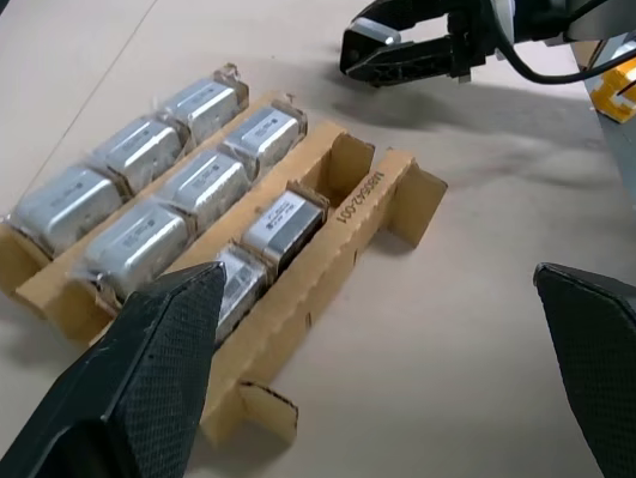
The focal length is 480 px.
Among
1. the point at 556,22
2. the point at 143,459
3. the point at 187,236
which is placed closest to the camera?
the point at 143,459

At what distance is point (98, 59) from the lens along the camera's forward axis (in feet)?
1.16

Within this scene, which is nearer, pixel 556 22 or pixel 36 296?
pixel 36 296

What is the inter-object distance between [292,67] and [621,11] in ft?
0.74

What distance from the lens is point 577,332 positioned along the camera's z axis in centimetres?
8.4

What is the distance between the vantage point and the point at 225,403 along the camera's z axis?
175mm

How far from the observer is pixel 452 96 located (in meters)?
0.36

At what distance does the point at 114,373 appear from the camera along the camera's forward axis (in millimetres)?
62

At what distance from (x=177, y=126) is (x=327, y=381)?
15.2cm

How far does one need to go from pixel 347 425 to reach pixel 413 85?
26.6 cm

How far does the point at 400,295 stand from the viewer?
24.3cm

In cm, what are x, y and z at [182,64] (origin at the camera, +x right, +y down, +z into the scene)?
(-10.2, -13.2, 35.7)

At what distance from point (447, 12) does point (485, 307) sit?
18.8 centimetres

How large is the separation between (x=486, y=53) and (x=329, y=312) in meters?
0.20

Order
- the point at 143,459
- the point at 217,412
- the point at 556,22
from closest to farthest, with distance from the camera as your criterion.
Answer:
1. the point at 143,459
2. the point at 217,412
3. the point at 556,22

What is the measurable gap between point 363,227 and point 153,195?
0.10 metres

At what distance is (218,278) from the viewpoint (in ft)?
0.34

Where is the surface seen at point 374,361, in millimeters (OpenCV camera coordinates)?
(27, 58, 219)

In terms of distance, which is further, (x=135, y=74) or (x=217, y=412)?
(x=135, y=74)

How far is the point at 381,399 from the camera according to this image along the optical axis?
0.21 metres

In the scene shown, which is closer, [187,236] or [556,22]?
[187,236]

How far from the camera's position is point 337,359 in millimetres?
219

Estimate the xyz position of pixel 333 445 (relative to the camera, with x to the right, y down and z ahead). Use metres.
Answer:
(0.007, 0.086, 0.193)
